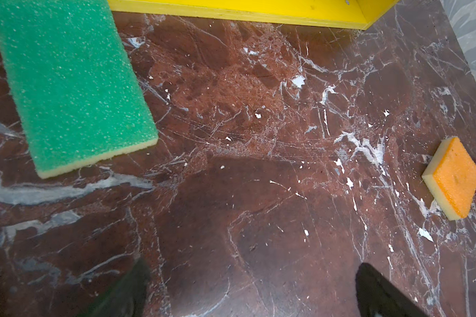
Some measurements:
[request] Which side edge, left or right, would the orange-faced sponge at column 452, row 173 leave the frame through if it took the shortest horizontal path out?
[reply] Right.
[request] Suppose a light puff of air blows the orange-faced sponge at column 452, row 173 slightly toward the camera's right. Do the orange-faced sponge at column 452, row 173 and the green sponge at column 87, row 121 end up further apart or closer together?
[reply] Further apart.
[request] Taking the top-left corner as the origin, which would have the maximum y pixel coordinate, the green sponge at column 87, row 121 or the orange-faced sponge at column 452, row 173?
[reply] The orange-faced sponge.
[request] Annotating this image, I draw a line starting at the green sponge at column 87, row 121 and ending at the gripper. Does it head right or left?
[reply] Right.
